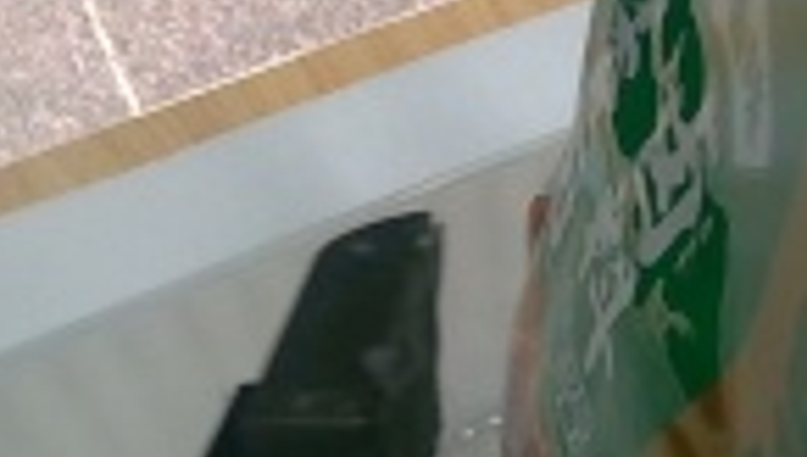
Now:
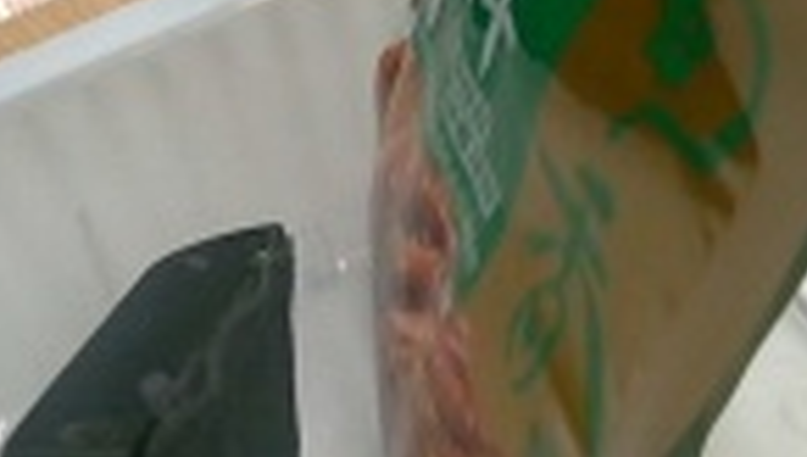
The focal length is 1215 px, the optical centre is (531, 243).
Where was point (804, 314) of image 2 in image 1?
out of view
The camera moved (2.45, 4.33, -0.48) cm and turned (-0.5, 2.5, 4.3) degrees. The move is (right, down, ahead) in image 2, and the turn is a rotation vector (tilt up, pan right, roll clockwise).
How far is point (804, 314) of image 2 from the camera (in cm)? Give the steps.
Match in image 1: out of view, so can't triangulate
Depth by eye ≈ 32.3 cm
